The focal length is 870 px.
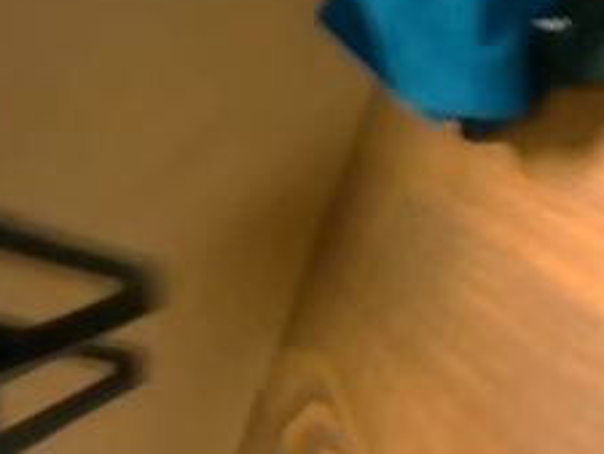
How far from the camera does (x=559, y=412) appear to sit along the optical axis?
1.475ft

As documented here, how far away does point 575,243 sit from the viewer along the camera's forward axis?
477mm

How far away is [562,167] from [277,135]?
1.349ft

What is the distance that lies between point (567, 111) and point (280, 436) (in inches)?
17.87

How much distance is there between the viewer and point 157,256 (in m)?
0.89

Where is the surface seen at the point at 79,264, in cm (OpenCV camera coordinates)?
(-6.8, 1.1, 27.8)

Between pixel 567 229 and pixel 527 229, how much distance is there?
0.04 meters

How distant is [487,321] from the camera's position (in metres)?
0.55

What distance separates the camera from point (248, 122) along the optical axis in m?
0.87

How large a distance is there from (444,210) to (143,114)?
0.34m

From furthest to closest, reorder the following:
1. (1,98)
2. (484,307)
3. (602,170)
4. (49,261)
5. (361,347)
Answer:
1. (1,98)
2. (361,347)
3. (484,307)
4. (602,170)
5. (49,261)

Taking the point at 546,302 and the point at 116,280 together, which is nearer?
the point at 116,280

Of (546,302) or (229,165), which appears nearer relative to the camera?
(546,302)

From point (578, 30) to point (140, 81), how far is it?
1.592 ft

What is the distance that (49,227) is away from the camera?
858mm

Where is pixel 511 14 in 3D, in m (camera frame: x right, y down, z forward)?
(0.114, -0.115, 0.457)

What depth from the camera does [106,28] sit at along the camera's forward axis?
82.2 centimetres

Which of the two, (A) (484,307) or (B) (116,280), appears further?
(A) (484,307)

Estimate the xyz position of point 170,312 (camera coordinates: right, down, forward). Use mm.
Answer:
(-130, 86, 905)

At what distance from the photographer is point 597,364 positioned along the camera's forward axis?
0.43m

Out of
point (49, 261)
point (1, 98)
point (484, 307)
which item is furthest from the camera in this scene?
point (1, 98)

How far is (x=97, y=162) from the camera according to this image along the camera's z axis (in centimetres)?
85.1

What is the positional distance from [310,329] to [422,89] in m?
0.37
